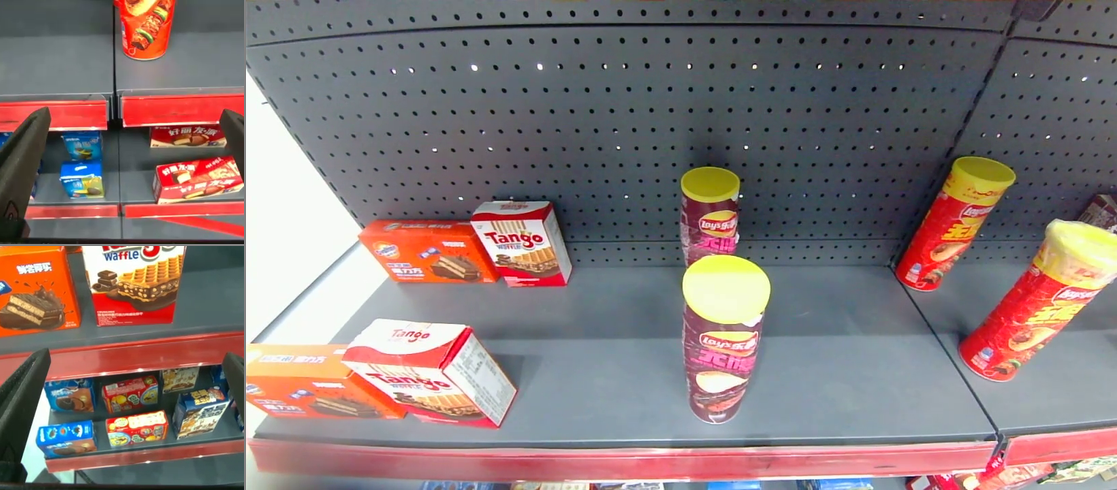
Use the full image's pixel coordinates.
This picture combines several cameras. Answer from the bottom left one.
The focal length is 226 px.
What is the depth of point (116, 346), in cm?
24.3
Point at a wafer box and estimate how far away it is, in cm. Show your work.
Location: (135, 280)
Opposite edges: (90, 286), (178, 286)
Apparent size = 178 − 90 = 88 px
Physical size ≈ 8.7 cm
Depth = focal length × physical size / apparent size = 226 × 8.7 / 88 = 22.3 cm
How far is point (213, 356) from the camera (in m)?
0.261
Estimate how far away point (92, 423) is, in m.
0.510
